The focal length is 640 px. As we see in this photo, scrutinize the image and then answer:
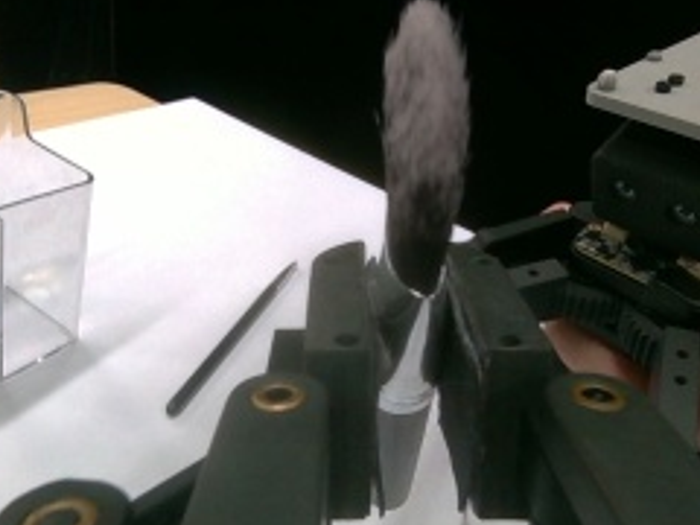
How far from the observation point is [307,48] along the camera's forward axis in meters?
1.04

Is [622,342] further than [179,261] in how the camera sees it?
No

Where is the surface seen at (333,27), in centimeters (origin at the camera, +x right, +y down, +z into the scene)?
(-2.6, -37.6, 100.9)

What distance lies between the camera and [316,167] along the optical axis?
53.5cm

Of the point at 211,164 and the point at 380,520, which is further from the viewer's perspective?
the point at 211,164

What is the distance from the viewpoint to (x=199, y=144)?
50.6 cm

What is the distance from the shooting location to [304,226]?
44.7 centimetres

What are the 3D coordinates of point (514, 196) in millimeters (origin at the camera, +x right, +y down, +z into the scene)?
(261, -104, 1005)

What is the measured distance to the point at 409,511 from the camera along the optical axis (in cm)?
26.7

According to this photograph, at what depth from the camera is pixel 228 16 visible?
108.0cm

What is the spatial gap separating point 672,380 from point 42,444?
0.727 ft

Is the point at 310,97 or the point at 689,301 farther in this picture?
the point at 310,97

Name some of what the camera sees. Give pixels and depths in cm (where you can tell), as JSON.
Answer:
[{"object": "brush", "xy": [421, 156]}, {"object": "pencil", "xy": [231, 339], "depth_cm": 32.0}]

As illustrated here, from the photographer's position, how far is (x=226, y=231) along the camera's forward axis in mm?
410

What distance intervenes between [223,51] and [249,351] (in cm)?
90.7

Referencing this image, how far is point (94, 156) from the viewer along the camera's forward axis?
0.44 metres

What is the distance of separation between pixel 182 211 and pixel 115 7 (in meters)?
0.94

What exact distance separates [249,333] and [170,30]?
969 millimetres
